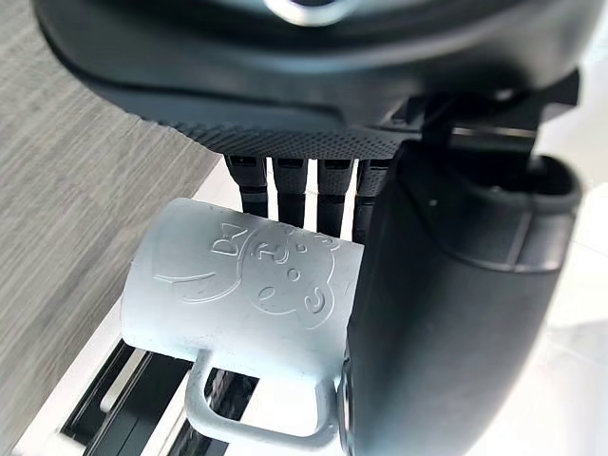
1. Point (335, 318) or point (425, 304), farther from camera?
point (335, 318)
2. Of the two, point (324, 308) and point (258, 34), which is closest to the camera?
point (258, 34)
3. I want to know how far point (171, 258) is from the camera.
10.4 centimetres
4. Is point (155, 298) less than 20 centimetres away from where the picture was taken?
yes
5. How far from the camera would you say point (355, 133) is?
6.9 centimetres
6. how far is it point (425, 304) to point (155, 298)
9.4 centimetres
